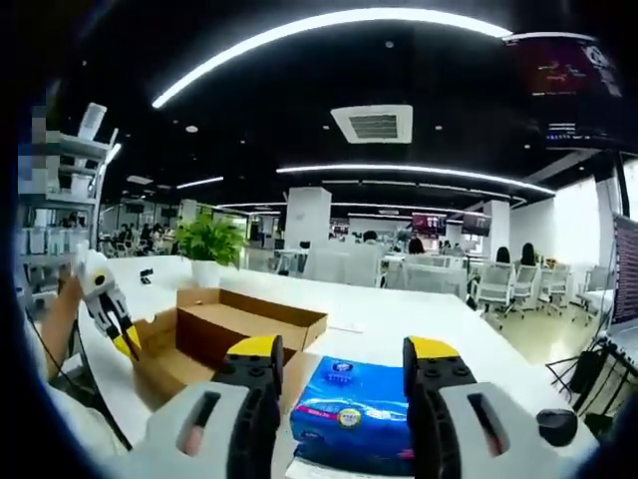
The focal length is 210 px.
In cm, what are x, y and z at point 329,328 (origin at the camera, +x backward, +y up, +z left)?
(-57.4, -24.9, 2.1)

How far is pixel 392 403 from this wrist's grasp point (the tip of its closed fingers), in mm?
88

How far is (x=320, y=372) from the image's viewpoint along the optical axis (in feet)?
0.593

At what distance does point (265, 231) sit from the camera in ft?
17.013

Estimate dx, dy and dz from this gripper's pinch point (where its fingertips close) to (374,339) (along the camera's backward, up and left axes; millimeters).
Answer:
(-384, -202, -89)

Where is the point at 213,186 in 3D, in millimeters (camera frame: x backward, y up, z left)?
(-4897, 1563, 3366)

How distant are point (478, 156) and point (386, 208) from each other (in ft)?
8.341

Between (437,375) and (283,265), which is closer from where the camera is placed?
(437,375)

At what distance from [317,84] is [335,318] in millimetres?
2340

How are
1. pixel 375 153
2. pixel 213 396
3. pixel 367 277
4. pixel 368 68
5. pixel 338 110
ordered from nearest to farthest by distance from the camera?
pixel 213 396, pixel 367 277, pixel 368 68, pixel 338 110, pixel 375 153

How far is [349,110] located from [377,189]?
294.3 centimetres

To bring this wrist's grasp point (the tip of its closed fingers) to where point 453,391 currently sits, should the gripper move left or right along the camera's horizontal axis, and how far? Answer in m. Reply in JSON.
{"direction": "right", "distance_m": 0.030}

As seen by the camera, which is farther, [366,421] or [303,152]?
[303,152]

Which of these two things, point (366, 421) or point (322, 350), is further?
point (322, 350)

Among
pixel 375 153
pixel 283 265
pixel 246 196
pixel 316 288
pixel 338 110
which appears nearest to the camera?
pixel 316 288

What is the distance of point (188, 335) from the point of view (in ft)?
1.052

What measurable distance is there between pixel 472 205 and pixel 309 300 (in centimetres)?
565.9

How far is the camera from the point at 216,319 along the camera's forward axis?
346mm

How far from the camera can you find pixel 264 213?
16.848 ft

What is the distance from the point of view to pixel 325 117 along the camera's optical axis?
2502 millimetres

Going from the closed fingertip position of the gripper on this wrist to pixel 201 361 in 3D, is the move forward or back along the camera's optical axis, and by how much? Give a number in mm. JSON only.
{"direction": "forward", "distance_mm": 169}

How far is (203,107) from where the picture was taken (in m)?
2.008

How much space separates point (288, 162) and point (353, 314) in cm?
397.7

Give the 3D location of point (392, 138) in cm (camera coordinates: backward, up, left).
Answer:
(-263.6, 148.4, -78.8)

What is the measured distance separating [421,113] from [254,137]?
259.7 cm

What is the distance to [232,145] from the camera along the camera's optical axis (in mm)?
3200

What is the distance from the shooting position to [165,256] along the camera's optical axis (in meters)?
1.439
